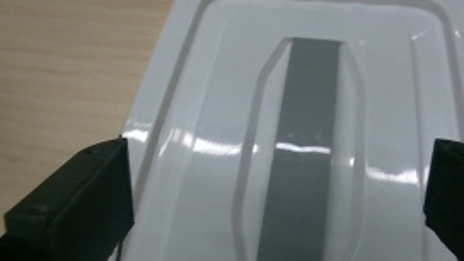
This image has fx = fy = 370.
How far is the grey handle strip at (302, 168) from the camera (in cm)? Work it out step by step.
True span ≈ 2.5 cm
Opposite edges: (272, 164), (330, 172)
Span in the image = √((330 - 272)² + (172 - 164)²) = 59 px
Distance = focal length × true span / span in the image = 370 × 2.5 / 59 = 15.7 cm
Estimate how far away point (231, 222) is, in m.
0.153
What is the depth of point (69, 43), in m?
0.225
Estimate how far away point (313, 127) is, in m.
0.171
